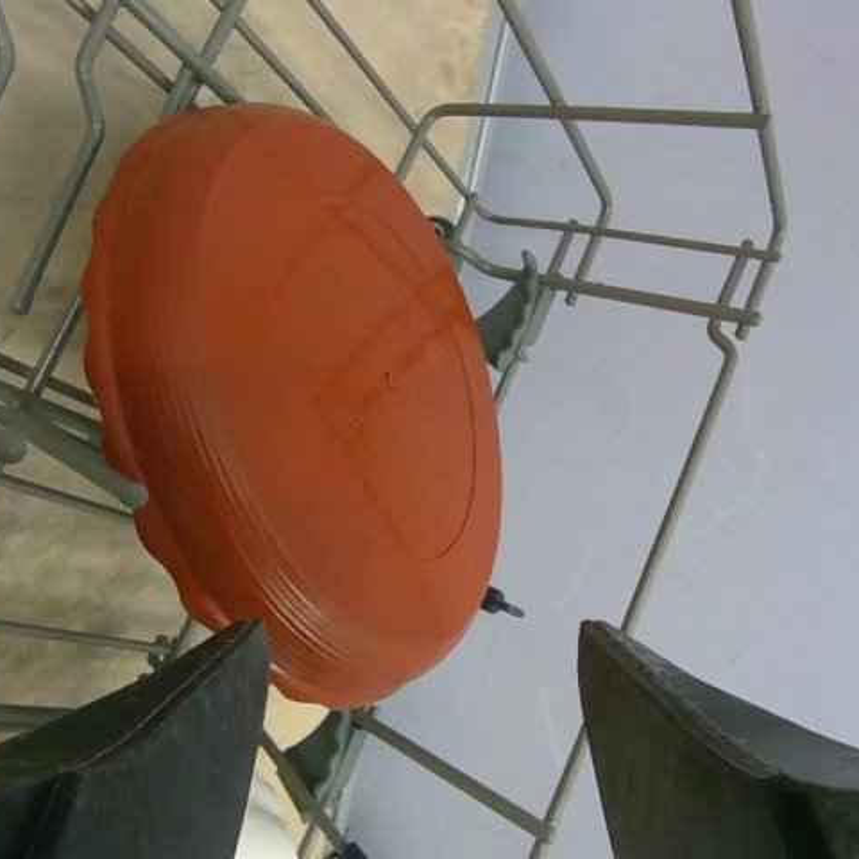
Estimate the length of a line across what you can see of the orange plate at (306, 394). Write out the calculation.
Actual size ≈ 15.4 cm
Edge pixels: (224, 106), (366, 705)
Apparent size = √((366 − 224)² + (705 − 106)²) = 616 px
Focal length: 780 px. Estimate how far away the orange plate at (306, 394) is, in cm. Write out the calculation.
Depth = focal length × actual size / apparent size = 780 × 15.4 / 616 = 19.5 cm
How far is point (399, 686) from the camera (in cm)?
21.1
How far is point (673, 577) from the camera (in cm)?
39.0
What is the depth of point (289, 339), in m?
0.184
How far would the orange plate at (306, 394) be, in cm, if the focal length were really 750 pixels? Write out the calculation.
Depth = focal length × actual size / apparent size = 750 × 15.4 / 616 = 18.8 cm
